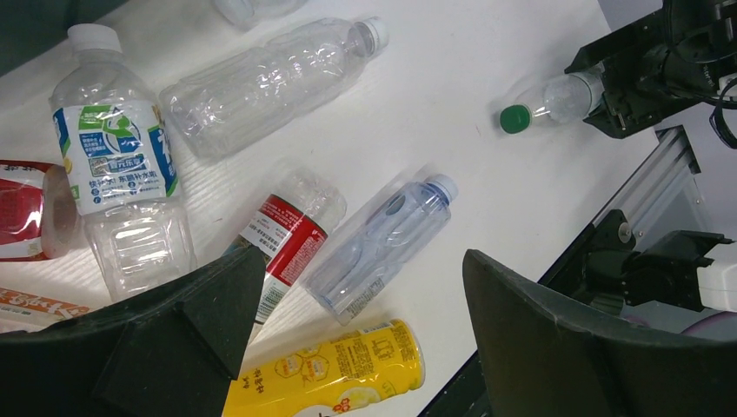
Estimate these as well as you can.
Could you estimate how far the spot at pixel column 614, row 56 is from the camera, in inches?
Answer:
From where the picture was taken, the spot at pixel column 614, row 56 is about 15.9 in away.
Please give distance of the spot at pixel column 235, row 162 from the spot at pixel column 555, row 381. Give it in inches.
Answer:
The straight-line distance between the spot at pixel column 235, row 162 and the spot at pixel column 555, row 381 is 12.8 in.
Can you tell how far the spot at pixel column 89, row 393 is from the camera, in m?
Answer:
The spot at pixel column 89, row 393 sits 0.061 m from the camera.
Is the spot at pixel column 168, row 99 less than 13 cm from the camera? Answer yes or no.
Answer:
no
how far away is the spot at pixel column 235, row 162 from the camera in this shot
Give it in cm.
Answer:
From the lens, the spot at pixel column 235, row 162 is about 34.3 cm away.
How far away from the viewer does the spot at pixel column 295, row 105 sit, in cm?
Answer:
The spot at pixel column 295, row 105 is at a depth of 34.1 cm.
